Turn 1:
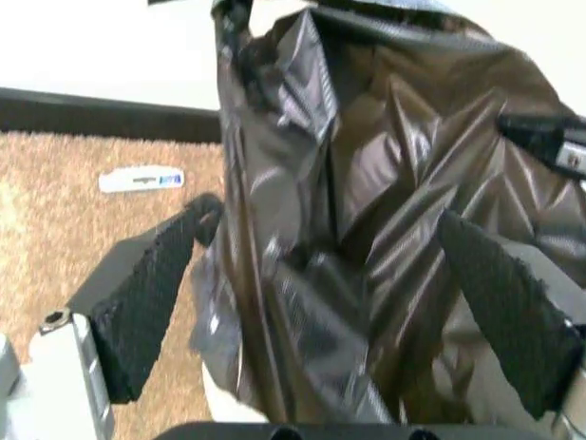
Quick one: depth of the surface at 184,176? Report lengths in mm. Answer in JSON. {"estimate_mm": 453}
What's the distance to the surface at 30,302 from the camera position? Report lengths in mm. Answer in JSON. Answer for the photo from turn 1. {"estimate_mm": 318}
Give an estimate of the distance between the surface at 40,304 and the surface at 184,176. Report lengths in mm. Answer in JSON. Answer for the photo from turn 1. {"estimate_mm": 206}
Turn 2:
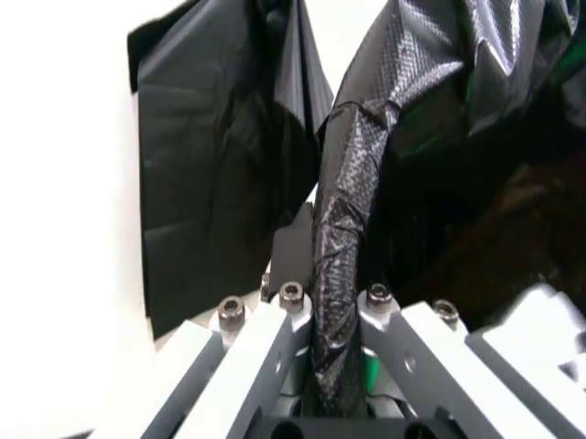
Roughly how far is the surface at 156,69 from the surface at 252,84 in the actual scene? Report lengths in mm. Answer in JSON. {"estimate_mm": 107}
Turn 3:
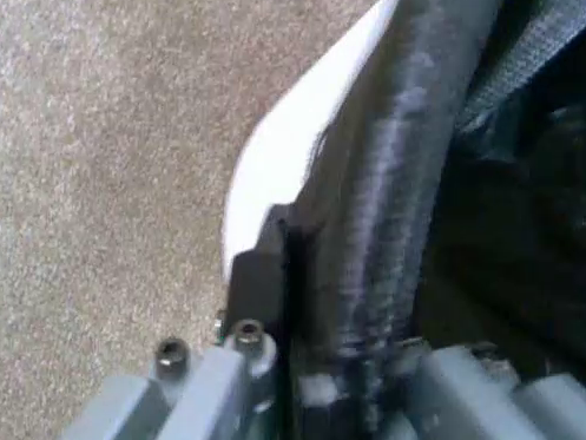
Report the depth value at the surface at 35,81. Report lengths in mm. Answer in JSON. {"estimate_mm": 244}
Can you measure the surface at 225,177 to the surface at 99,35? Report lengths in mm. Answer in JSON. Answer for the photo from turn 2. {"estimate_mm": 173}
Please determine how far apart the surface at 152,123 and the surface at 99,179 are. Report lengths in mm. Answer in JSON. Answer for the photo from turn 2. {"estimate_mm": 94}
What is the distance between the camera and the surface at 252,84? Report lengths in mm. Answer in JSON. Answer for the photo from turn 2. {"estimate_mm": 356}
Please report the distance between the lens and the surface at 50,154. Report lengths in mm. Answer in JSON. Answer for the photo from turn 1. {"estimate_mm": 380}
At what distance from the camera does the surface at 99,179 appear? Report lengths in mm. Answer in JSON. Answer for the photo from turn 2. {"estimate_mm": 347}
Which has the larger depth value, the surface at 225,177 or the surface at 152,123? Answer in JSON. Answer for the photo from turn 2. {"estimate": "surface at 225,177"}
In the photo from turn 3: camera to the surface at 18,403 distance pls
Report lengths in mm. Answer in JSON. {"estimate_mm": 244}
